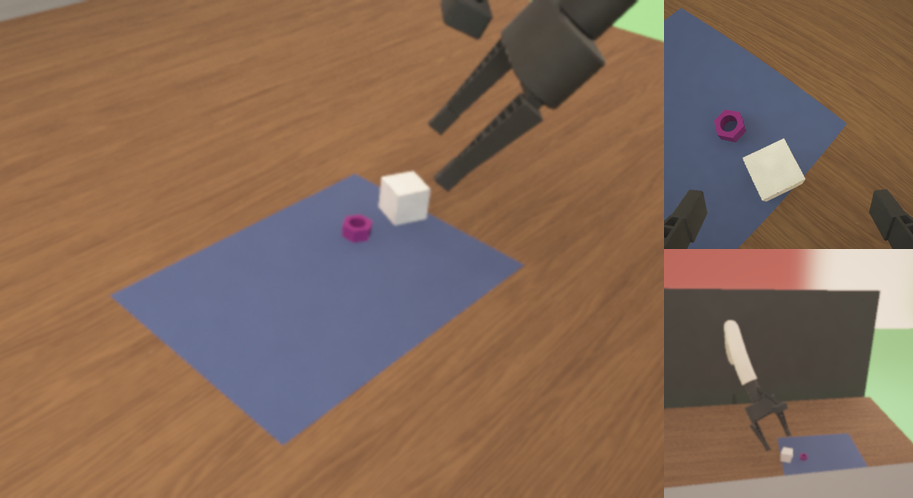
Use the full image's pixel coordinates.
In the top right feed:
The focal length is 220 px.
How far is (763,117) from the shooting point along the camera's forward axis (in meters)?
0.21

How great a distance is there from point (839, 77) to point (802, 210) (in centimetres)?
14.3

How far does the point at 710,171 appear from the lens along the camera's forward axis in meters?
0.19

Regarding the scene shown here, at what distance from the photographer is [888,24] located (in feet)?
0.87

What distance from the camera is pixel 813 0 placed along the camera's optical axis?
27.9cm

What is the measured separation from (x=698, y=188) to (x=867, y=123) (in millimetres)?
175

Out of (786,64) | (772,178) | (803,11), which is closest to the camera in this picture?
(772,178)

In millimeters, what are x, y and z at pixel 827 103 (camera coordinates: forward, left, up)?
(215, -40, 21)

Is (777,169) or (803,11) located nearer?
(777,169)

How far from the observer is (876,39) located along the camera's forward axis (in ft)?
0.83

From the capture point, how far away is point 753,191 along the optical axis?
181 mm

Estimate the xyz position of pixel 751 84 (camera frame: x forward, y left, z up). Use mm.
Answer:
(222, 39, 43)

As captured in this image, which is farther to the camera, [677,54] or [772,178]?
[677,54]

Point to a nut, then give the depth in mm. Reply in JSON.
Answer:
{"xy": [725, 119], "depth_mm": 199}

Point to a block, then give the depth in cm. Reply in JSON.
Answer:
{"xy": [774, 170], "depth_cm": 15.4}

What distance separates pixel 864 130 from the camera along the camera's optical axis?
0.20 m

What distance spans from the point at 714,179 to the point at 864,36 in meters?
0.24

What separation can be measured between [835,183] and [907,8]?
0.31 m

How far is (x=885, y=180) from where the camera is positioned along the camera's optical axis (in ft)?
0.61
